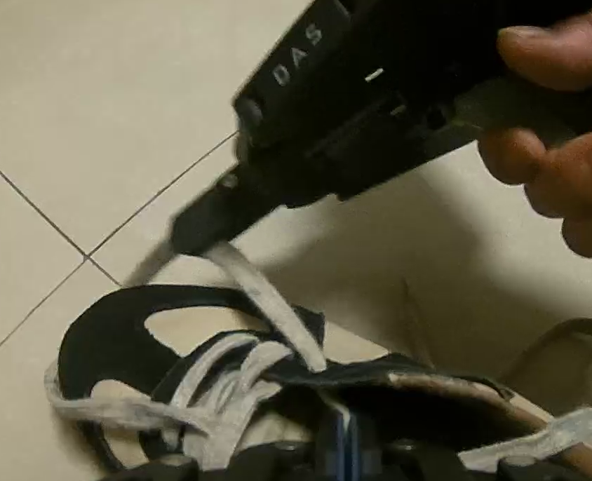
direct distance the shoe seen at (237, 364)–the spot at pixel (574, 360) = 17.2 centimetres.
deeper of the spot at pixel (447, 290) and the shoe seen at (237, 364) = The spot at pixel (447, 290).
the floor seen at (69, 48) minus the spot at pixel (532, 303) depth = 14.8 centimetres.
camera range gap the spot at pixel (574, 360) over the spot at pixel (338, 52) = 9.4 centimetres.
the spot at pixel (318, 467) z distance from camera = 10.6 centimetres.
the spot at pixel (125, 320) depth = 19.5 centimetres.
